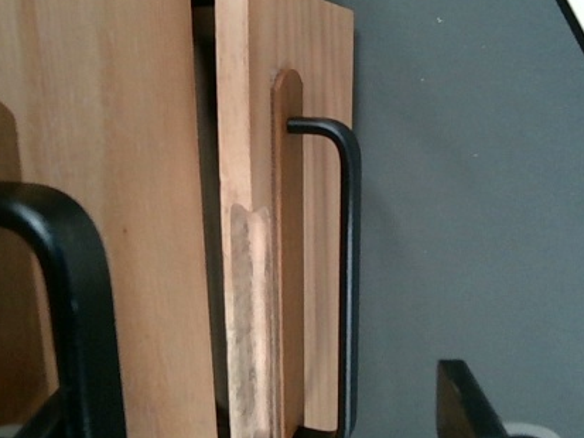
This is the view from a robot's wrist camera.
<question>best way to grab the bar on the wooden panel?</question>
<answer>Close the gripper around the straight middle section of the bar and pull steadily without twisting.</answer>
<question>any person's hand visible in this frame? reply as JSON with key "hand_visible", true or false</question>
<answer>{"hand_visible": false}</answer>
<question>is the surface at [159, 74] behind the long thin black handle at pixel [60, 311] depth-wise
Return a boolean.</question>
<answer>True</answer>
<question>Which of the two, the surface at [218, 23] or the surface at [371, 89], is further from the camera? Reply in plain English.</question>
<answer>That would be the surface at [371, 89].</answer>
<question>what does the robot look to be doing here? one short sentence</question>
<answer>It seems to be opening or closing a wooden cabinet door or drawer.</answer>
<question>Does the gap between the lens and the surface at [198, 126] exceed 50 centimetres? Return a boolean.</question>
<answer>False</answer>
